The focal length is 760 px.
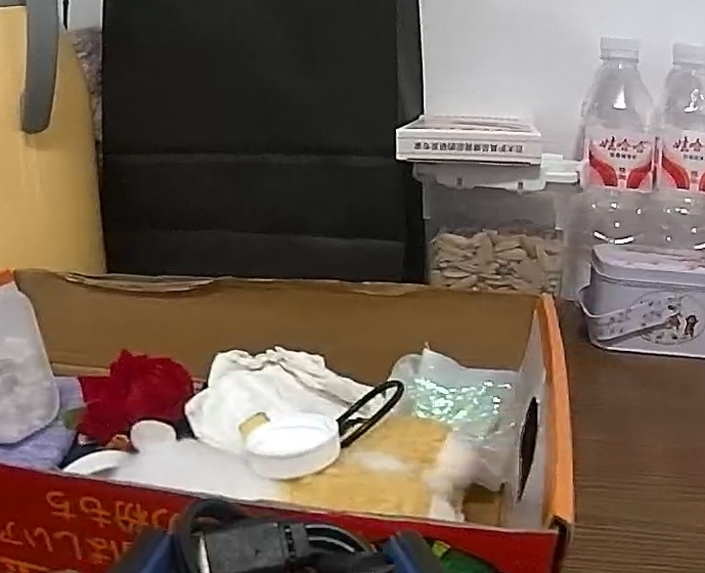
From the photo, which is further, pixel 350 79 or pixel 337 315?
pixel 350 79

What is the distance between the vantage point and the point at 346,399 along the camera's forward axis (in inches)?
13.78

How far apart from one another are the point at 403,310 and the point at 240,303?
0.093 metres

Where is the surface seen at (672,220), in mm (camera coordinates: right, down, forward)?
(258, -57, 575)

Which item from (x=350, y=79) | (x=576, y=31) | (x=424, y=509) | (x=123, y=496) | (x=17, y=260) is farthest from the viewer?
(x=576, y=31)

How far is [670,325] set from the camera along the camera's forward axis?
51.2 cm

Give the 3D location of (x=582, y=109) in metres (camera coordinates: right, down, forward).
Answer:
(0.195, -0.151, 0.611)

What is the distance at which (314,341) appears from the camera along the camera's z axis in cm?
42.4

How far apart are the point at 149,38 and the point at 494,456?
45.6 cm

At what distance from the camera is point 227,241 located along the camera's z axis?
604mm

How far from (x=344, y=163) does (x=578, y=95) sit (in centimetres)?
22.2

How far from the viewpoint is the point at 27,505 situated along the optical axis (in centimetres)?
20.9

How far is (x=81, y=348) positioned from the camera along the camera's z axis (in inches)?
18.16

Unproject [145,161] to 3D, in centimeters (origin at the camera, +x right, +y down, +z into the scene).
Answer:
(-16.9, -10.6, 60.8)

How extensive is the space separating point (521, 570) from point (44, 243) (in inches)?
16.78

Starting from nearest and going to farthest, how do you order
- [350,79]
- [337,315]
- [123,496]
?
1. [123,496]
2. [337,315]
3. [350,79]

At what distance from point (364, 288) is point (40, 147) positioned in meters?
0.253

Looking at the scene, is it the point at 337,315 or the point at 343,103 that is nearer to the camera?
the point at 337,315

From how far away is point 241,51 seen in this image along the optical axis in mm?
572

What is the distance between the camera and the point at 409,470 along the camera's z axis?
24.4cm

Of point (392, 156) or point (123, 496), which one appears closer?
point (123, 496)

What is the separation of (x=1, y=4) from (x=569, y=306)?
467mm

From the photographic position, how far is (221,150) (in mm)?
593
